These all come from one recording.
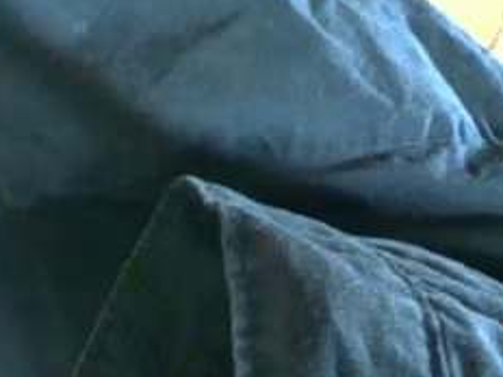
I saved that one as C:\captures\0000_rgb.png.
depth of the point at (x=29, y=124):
0.190 m
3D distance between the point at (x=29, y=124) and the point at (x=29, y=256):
0.041 m
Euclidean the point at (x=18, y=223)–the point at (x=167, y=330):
0.066 m
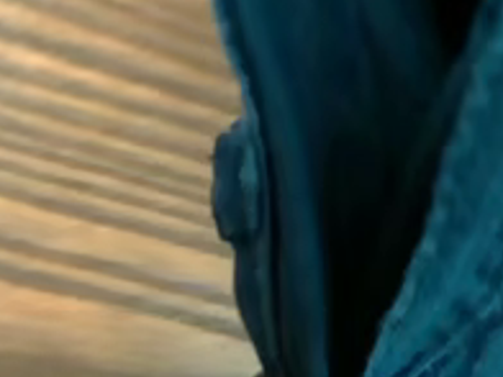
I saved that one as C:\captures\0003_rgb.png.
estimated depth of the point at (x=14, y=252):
0.227 m
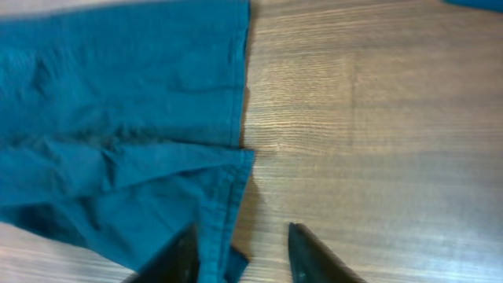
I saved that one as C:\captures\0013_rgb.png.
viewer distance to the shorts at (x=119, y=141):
0.287 m
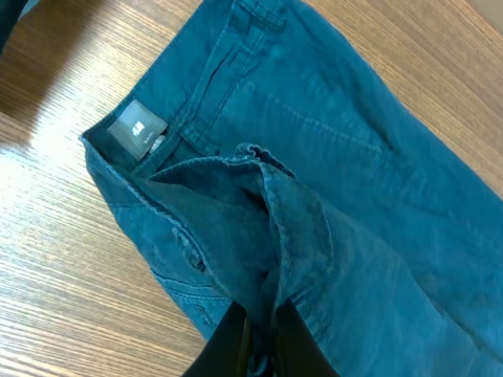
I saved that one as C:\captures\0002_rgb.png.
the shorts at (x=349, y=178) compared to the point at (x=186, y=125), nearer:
the point at (x=186, y=125)
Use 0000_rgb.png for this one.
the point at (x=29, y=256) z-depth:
0.210 m
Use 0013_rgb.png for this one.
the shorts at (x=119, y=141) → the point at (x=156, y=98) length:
0.065 m
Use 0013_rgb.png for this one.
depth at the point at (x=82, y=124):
0.328 m
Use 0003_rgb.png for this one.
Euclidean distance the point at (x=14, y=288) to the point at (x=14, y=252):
0.010 m
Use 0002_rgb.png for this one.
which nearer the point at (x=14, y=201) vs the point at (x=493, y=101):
the point at (x=14, y=201)
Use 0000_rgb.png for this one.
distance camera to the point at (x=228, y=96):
0.193 m
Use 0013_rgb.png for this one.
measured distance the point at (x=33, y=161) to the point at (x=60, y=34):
0.171 m
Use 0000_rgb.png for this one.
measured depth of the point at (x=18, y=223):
0.205 m
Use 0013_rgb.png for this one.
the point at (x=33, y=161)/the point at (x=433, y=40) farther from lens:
the point at (x=33, y=161)
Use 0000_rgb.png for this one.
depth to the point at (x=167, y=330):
0.161 m
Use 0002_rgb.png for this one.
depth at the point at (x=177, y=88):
0.269 m
